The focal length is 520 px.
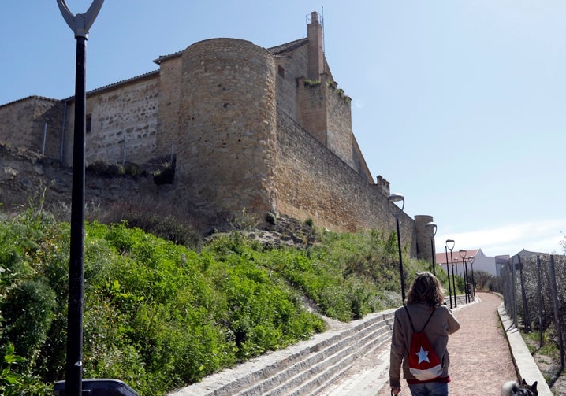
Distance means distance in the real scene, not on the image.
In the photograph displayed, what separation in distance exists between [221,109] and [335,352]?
10.6 meters

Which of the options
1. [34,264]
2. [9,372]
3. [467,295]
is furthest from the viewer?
[467,295]

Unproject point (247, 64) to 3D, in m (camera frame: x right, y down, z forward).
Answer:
(-1.22, -4.54, 17.96)

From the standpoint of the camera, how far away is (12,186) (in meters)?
13.4

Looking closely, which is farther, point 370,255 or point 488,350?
point 370,255

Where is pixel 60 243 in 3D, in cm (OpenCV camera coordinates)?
(-227, 47, 536)

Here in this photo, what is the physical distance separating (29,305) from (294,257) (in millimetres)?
9497

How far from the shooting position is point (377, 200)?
105 feet

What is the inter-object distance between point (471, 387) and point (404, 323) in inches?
155

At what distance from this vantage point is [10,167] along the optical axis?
13510 millimetres

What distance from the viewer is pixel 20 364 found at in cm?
376

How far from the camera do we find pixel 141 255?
7045mm

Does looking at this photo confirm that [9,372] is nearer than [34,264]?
Yes

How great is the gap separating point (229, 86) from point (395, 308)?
8976 mm

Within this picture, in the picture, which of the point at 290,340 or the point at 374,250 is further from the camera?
the point at 374,250

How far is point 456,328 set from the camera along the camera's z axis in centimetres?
421

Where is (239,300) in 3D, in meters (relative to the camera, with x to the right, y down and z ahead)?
(-0.66, 1.55, 7.89)

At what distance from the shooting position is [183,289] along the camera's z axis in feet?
21.7

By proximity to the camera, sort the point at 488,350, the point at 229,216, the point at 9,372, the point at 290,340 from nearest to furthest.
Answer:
the point at 9,372
the point at 290,340
the point at 488,350
the point at 229,216

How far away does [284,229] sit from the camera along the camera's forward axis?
1722 centimetres

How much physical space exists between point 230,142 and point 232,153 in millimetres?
396

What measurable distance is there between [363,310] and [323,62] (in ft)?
74.6

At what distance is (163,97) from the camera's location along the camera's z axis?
21954mm
